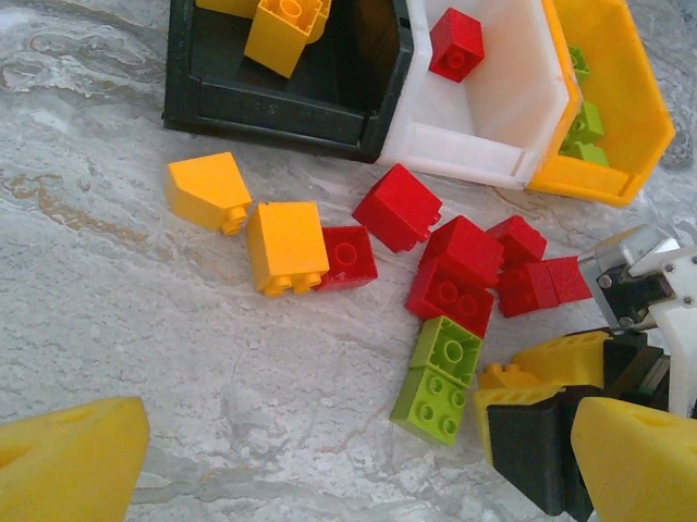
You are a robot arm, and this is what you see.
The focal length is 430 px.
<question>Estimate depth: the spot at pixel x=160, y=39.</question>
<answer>0.254 metres</answer>
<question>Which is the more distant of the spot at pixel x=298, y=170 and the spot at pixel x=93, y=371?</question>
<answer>the spot at pixel x=298, y=170</answer>
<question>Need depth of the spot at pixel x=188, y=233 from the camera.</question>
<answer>0.225 metres</answer>
